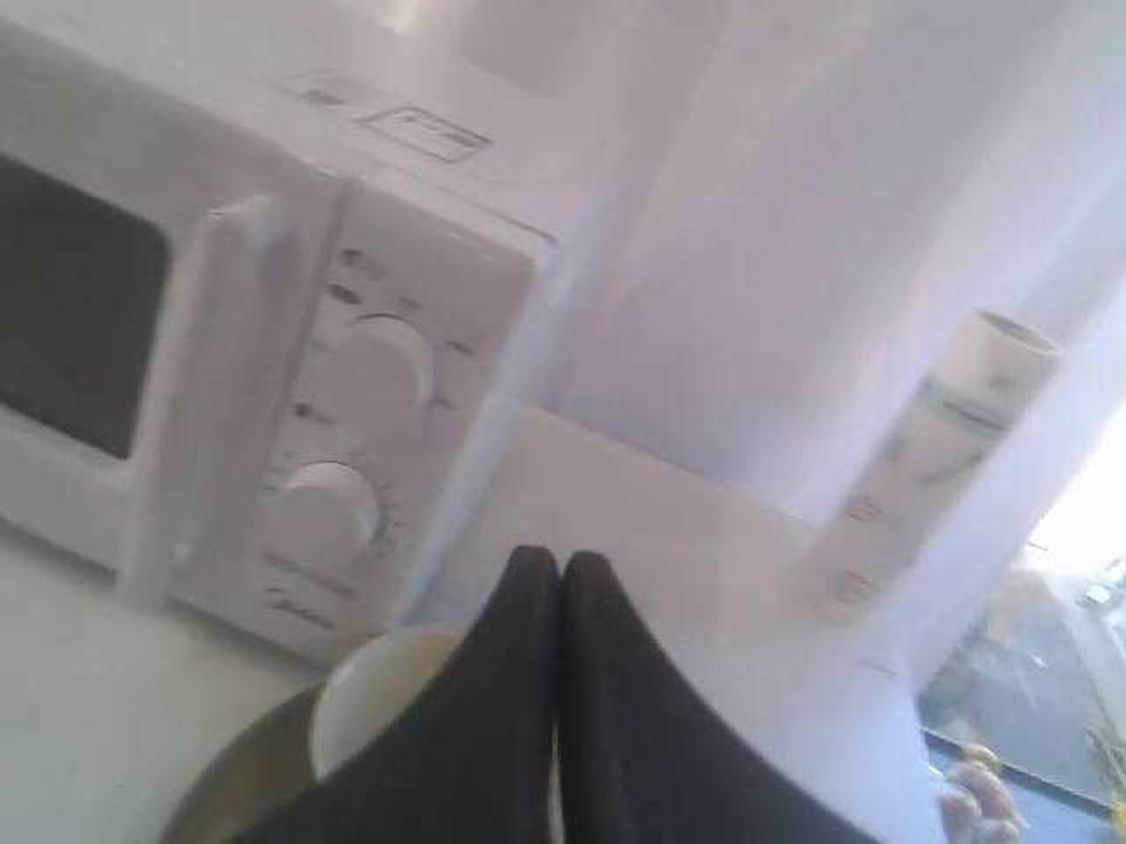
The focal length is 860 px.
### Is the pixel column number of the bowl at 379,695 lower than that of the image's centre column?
yes

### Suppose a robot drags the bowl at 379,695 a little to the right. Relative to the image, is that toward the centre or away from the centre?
toward the centre

